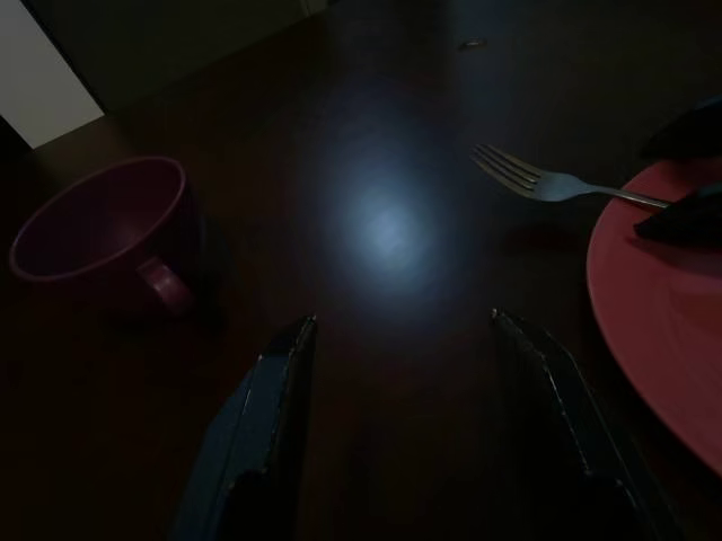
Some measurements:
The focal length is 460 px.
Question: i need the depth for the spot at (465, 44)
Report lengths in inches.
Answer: Somewhere near 16.5 in.

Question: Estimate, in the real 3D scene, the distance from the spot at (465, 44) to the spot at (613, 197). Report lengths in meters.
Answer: Somewhere around 0.263 m.

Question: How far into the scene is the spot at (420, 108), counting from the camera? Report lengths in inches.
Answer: That's 14.2 in.

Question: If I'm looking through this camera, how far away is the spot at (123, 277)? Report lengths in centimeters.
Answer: It's about 21.8 cm away.

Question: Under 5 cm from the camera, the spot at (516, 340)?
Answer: No

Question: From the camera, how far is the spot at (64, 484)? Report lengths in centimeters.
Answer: Around 20.5 cm.

